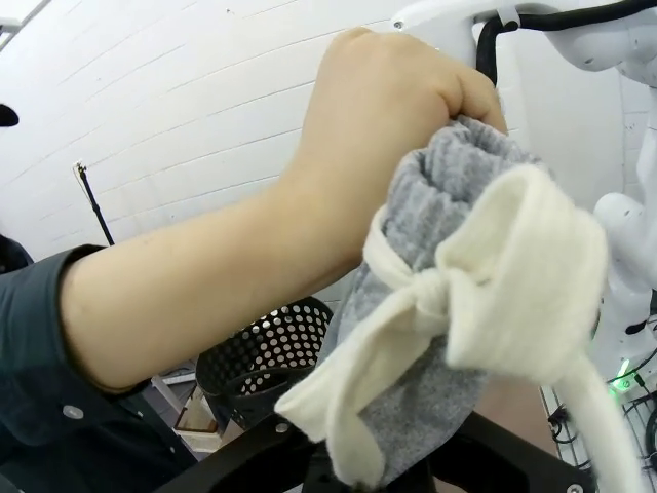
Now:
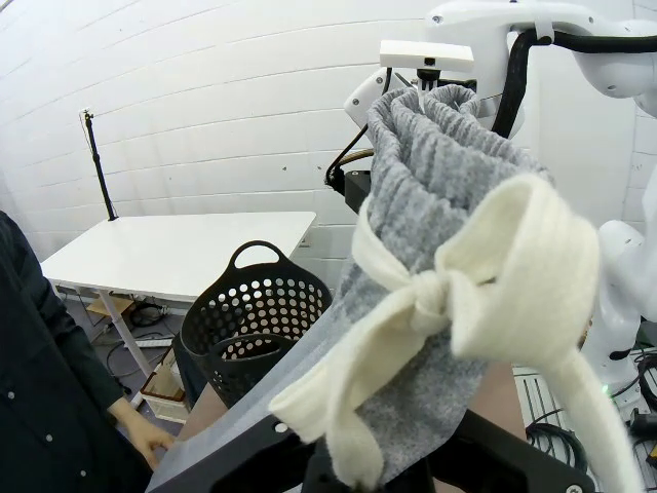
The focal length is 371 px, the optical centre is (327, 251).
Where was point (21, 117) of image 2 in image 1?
[16, 177]
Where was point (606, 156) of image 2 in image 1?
[597, 123]
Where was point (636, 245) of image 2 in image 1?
[637, 215]
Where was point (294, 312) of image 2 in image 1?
[304, 336]
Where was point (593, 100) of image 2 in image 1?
[575, 69]
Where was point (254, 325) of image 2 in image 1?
[267, 355]
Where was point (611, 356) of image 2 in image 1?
[627, 331]
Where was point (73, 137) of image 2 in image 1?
[71, 189]
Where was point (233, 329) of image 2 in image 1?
[248, 361]
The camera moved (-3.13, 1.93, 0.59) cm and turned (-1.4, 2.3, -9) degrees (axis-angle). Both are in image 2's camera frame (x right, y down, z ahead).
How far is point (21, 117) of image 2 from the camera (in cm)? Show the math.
In image 1: (16, 177)
Lens distortion: too large to triangulate
Estimated depth ≈ 182.9 cm
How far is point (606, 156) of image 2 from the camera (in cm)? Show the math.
In image 1: (597, 123)
Lens distortion: too large to triangulate
Estimated depth ≈ 135.0 cm
